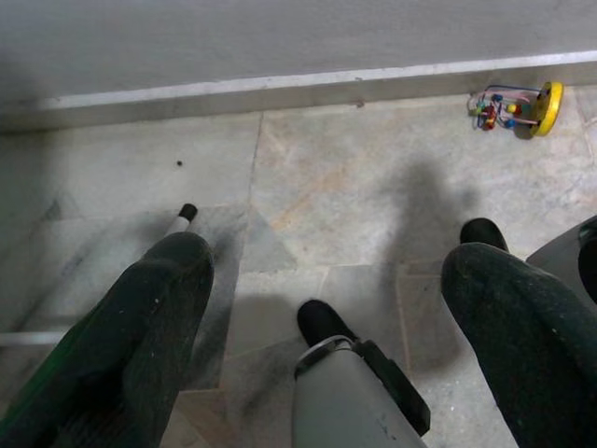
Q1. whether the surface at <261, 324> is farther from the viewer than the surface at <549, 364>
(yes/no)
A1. Yes.

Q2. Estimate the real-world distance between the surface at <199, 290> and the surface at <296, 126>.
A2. 62.5 centimetres.

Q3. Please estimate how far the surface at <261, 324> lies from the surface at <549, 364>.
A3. 61.7 centimetres.

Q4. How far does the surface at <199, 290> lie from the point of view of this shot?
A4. 9.1 centimetres.

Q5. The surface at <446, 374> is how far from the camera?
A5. 62.4 centimetres.

